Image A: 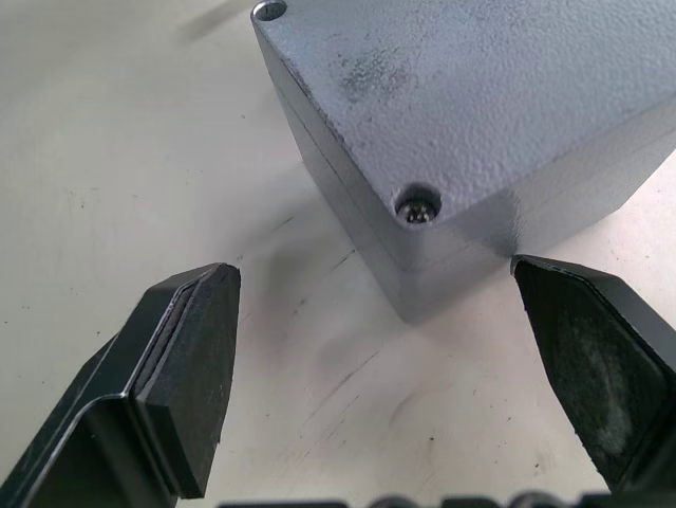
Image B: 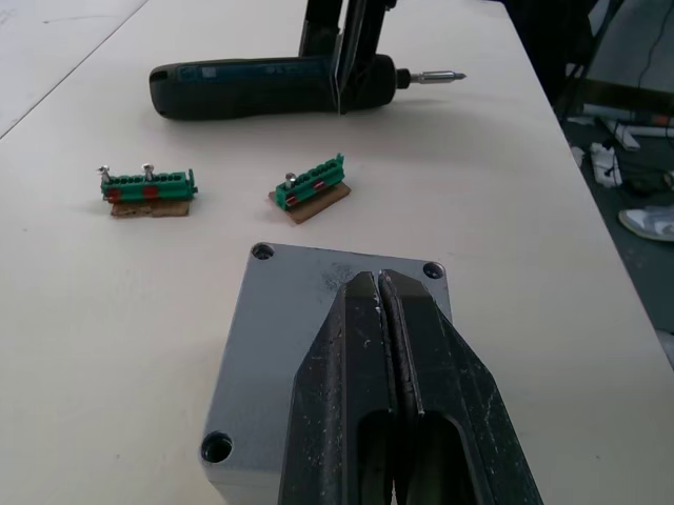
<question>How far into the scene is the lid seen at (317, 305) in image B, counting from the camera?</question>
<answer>13.8 cm</answer>
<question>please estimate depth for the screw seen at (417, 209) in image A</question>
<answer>6.7 cm</answer>
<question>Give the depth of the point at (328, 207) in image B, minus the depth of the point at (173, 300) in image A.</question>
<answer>17.8 cm</answer>
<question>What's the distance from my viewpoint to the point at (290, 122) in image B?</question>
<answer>30.2 cm</answer>
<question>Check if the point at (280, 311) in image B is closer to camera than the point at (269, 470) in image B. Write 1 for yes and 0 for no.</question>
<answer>0</answer>
